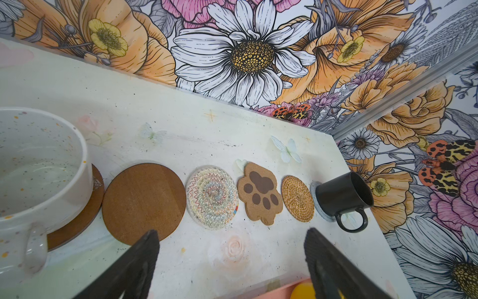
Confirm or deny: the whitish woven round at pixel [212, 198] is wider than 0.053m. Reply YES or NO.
YES.

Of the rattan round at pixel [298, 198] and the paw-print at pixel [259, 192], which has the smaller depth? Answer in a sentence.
Of the rattan round at pixel [298, 198] and the paw-print at pixel [259, 192], nearest the camera position is the paw-print.

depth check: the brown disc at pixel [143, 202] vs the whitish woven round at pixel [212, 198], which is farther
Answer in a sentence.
Comparing how far the brown disc at pixel [143, 202] and the whitish woven round at pixel [212, 198] are from the camera, the farther is the whitish woven round.

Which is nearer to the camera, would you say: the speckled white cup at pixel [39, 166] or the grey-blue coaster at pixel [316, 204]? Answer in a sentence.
In the depth comparison of the speckled white cup at pixel [39, 166] and the grey-blue coaster at pixel [316, 204], the closer one is the speckled white cup.

